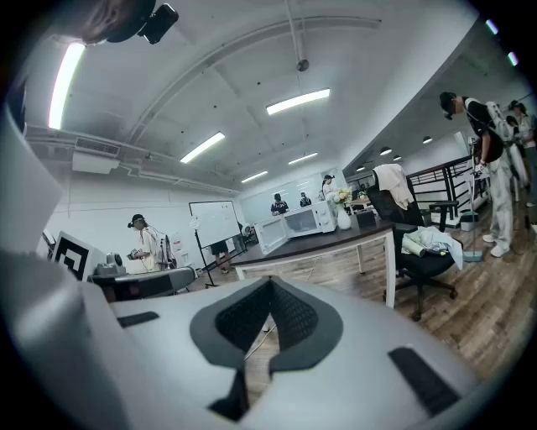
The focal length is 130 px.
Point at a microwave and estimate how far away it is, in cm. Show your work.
Pixel: (315, 218)
Edge pixels: (258, 239), (332, 213)
Span in pixels = √((332 - 258)² + (239 - 213)²) = 78 px
Real span ≈ 59.8 cm
Distance from the camera = focal length × real span / span in pixels = 130 × 59.8 / 78 = 99.7 cm
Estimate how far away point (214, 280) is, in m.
2.760
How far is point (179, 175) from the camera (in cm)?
341.1
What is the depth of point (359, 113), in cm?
252.7
